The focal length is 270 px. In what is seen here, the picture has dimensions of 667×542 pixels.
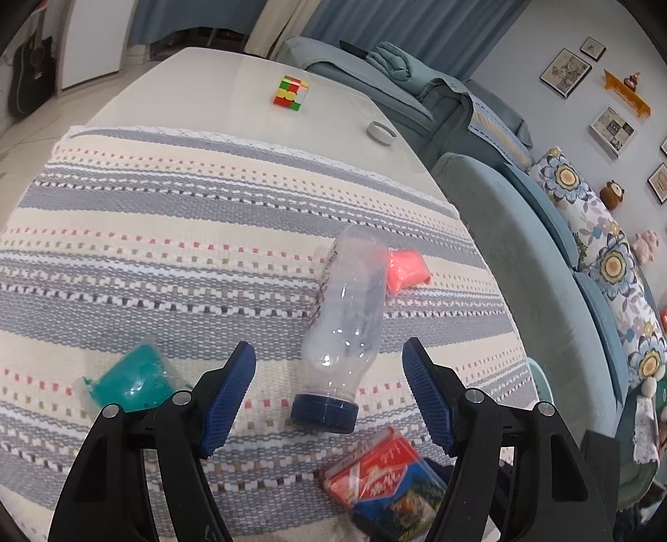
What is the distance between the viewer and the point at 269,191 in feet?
0.91

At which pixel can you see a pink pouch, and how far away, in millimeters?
(405, 271), 262 millimeters

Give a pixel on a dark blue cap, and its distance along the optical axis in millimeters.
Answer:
(325, 412), 131 millimeters

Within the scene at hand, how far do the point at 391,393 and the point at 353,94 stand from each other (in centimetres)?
91.2

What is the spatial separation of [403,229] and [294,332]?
0.758 ft

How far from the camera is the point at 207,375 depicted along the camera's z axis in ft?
0.28

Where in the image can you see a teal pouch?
[135,382]

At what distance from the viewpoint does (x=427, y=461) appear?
15.2 cm

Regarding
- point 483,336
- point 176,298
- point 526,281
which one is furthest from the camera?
point 526,281

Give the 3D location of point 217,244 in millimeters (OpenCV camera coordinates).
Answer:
(-97, -22, 207)

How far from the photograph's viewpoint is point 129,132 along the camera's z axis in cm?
22.8

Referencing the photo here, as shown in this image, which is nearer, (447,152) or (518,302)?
(518,302)

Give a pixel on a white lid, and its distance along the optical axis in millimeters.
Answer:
(381, 132), 531 millimeters

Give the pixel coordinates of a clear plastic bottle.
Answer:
(346, 311)

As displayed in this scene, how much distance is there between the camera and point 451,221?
46.8 cm

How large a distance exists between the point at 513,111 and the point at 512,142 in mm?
706

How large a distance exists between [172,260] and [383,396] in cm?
20.1

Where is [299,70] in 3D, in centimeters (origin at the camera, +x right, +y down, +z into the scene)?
(-11.6, -68.8, 71.4)

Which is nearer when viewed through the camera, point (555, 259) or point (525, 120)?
point (555, 259)

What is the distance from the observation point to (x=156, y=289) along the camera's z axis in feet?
0.53

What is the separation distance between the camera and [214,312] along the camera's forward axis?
175mm

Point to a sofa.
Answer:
(597, 233)

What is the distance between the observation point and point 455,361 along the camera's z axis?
258 mm
